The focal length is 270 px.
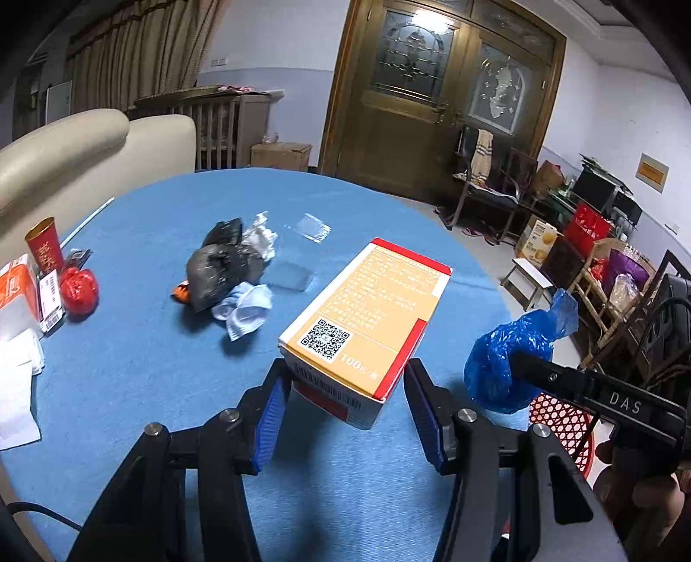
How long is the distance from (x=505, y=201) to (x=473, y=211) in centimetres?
62.5

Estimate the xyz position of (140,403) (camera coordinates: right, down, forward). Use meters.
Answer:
(-0.174, 0.092, 0.164)

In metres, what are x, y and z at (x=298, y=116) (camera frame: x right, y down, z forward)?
(-0.421, -1.691, 2.066)

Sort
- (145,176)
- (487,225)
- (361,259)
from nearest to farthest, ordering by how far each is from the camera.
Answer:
(361,259) → (145,176) → (487,225)

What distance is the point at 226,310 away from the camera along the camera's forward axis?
0.247 m

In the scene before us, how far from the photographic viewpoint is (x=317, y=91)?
74.51 inches

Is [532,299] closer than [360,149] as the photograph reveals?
Yes

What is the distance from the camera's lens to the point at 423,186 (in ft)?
8.229

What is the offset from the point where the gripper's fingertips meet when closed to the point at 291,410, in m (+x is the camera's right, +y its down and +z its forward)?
(-0.042, 0.058, 0.070)

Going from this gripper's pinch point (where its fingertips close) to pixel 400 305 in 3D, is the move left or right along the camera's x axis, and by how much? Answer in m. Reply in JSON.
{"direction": "right", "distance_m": 0.024}

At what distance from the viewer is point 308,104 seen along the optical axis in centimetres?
198.4

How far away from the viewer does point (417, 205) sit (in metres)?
2.469

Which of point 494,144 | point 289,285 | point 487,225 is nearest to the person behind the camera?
point 289,285

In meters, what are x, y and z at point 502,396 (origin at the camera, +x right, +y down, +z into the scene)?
(0.113, 0.071, 0.155)

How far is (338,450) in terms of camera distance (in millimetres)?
181

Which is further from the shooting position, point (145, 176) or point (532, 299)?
point (532, 299)

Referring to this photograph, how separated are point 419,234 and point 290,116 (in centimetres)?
232.3

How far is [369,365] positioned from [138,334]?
255 mm

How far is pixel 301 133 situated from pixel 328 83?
0.577 m

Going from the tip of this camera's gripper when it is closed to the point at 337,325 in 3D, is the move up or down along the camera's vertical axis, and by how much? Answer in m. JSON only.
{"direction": "up", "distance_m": 0.023}

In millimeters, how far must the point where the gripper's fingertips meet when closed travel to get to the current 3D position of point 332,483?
106

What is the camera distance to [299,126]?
6.991 feet

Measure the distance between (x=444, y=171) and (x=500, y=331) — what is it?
2714 mm

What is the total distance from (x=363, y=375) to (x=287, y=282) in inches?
9.65

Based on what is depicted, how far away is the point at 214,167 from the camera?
5.852 ft

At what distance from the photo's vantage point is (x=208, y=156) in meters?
1.711

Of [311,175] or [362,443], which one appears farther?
[311,175]
